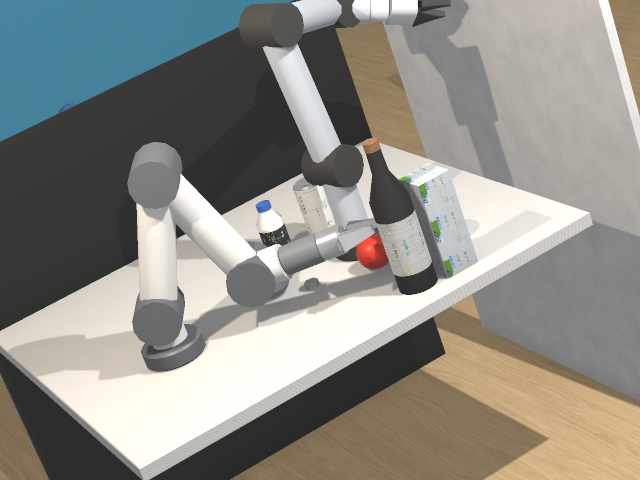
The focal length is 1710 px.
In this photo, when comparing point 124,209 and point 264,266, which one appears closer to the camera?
point 264,266

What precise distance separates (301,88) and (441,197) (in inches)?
13.88

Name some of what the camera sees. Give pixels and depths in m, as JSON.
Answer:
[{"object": "box", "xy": [440, 219], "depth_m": 3.140}, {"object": "bottle", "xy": [398, 226], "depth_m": 3.108}]

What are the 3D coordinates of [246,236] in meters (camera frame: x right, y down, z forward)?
(-0.159, -0.008, 3.684)

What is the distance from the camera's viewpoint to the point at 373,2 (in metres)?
3.508

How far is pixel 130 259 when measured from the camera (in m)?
3.763

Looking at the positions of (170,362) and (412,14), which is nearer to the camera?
(170,362)

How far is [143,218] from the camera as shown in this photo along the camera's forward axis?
3.118 m

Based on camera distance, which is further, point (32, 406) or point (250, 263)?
point (32, 406)

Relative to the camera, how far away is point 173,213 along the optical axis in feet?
10.238

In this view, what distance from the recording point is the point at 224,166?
12.538 ft

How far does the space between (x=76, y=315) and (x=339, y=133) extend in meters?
0.770

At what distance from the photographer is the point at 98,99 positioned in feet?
11.970

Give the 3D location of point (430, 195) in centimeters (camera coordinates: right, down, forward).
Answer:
(20.2, -8.1, 311.8)

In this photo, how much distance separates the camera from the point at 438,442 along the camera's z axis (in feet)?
12.628

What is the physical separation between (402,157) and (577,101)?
55.2 cm

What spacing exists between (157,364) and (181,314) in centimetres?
10.6

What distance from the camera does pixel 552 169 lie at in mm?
3582
